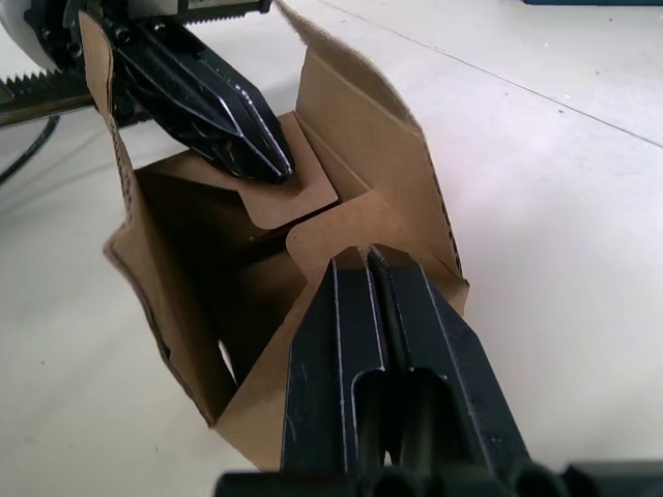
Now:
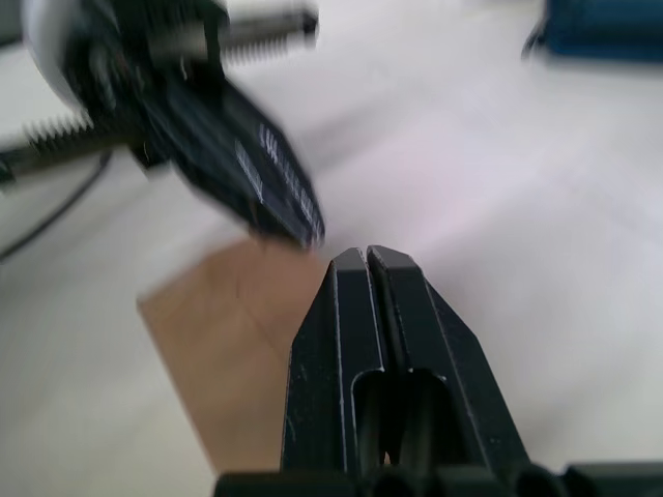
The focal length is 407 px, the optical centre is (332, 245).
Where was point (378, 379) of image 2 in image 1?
on the gripper
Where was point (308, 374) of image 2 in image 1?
on the gripper
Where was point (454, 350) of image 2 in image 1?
on the gripper
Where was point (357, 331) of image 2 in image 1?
on the gripper
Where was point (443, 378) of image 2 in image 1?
on the gripper
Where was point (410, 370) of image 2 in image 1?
on the gripper
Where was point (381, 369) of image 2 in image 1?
on the gripper
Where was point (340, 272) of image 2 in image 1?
on the gripper
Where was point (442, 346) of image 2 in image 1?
on the gripper
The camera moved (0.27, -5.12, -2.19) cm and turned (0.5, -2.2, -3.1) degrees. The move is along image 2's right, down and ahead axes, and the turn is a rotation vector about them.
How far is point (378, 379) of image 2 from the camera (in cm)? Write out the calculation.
Match in image 1: it moves with the camera, so can't triangulate
Estimated depth ≈ 6.1 cm
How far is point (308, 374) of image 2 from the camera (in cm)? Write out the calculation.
Match in image 1: it moves with the camera, so can't triangulate
Estimated depth ≈ 6.1 cm
